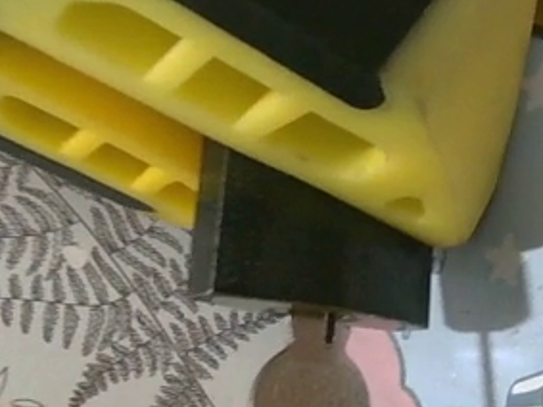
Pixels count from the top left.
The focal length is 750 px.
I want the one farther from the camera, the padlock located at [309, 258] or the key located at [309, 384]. the key
